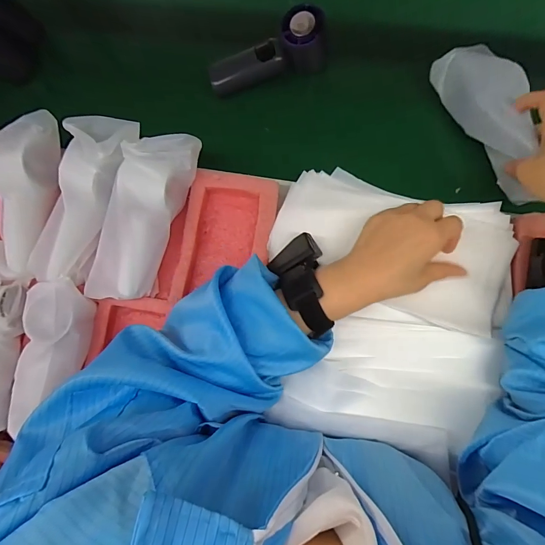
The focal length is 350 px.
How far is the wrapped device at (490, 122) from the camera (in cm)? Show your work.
Endpoints: (438, 59), (537, 201)
Physical size ≈ 19.0 cm
Apparent size = sqrt((537 - 438)^2 + (201 - 59)^2) = 173 px
Depth = focal length * physical size / apparent size = 350 * 19.0 / 173 = 38.4 cm
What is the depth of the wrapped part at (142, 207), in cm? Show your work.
Endpoints: (166, 134), (122, 299)
Physical size ≈ 19.7 cm
Apparent size = sqrt((166 - 122)^2 + (299 - 134)^2) = 171 px
Depth = focal length * physical size / apparent size = 350 * 19.7 / 171 = 40.3 cm
